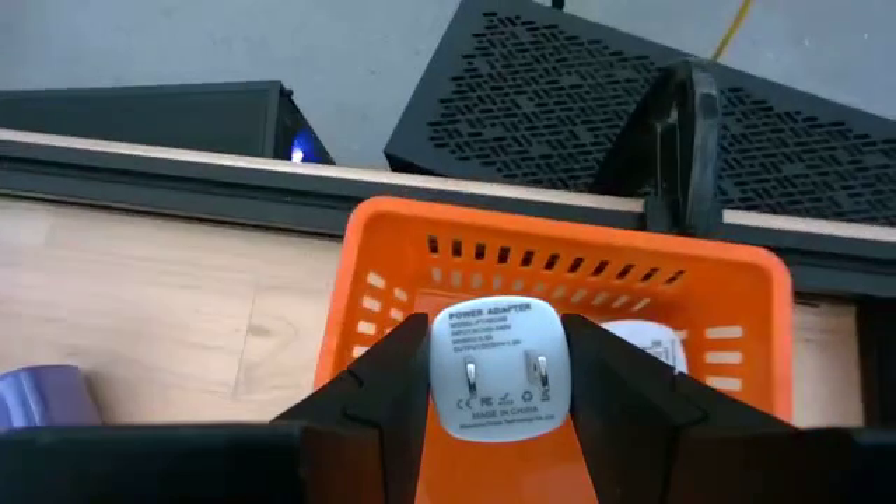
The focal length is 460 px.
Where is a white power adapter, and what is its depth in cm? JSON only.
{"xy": [500, 367], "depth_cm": 9.1}
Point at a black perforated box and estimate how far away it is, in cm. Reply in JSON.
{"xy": [562, 97], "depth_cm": 47.9}
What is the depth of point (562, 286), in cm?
14.8
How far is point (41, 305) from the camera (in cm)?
18.0
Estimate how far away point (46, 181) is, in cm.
17.4
